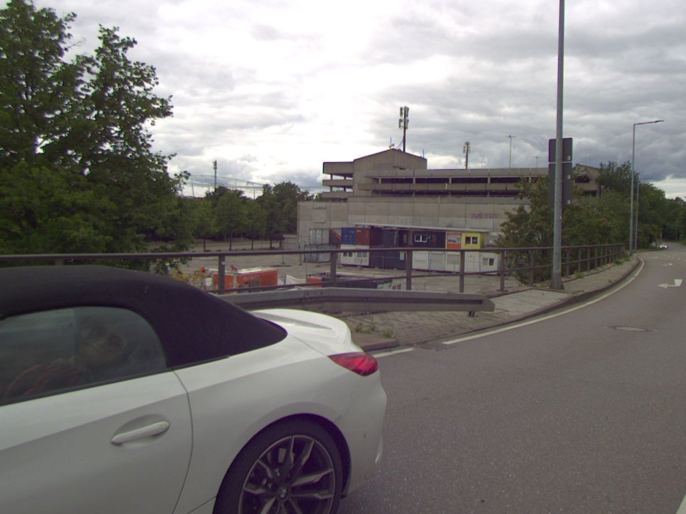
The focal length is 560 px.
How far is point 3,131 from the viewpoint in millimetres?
15442

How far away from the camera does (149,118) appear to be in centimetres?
1962

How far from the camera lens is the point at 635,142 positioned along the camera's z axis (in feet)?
156

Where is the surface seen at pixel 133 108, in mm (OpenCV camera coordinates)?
(-6757, -4611, 17705)

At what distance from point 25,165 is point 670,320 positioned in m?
15.0

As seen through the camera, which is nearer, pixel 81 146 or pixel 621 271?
pixel 81 146

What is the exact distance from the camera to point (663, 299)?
14145mm

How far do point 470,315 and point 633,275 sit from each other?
15461 mm

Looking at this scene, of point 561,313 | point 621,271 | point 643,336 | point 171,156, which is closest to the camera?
point 643,336

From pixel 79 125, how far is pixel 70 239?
3558mm

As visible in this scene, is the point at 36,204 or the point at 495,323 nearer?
the point at 495,323

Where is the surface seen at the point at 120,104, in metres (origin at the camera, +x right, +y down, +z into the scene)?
(-7.48, -4.95, 18.47)

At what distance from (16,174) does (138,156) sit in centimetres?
564

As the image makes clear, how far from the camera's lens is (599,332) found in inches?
350

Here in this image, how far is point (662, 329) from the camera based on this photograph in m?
9.30

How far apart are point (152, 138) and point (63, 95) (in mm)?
2826

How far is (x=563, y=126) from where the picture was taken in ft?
46.9

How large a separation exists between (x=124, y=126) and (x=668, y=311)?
16.2 m

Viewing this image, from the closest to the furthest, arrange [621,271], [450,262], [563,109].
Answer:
1. [563,109]
2. [621,271]
3. [450,262]

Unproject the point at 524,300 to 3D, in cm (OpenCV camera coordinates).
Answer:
(400, 91, 1239)

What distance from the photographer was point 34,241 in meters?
13.9

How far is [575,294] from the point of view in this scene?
13622 millimetres
